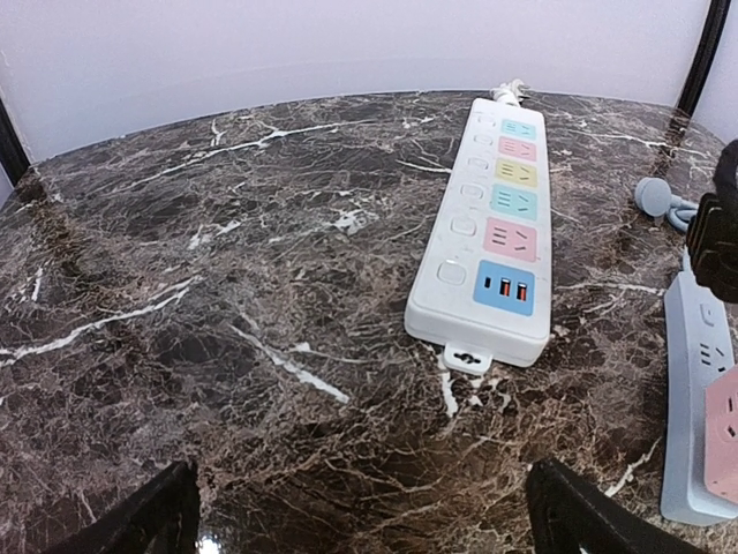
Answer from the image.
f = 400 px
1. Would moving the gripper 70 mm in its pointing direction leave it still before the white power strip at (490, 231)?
Yes.
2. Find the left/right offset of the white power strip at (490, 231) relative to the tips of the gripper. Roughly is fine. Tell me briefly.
80 mm to the right or so.
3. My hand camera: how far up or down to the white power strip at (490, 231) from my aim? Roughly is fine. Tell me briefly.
17 mm up relative to the gripper axis.
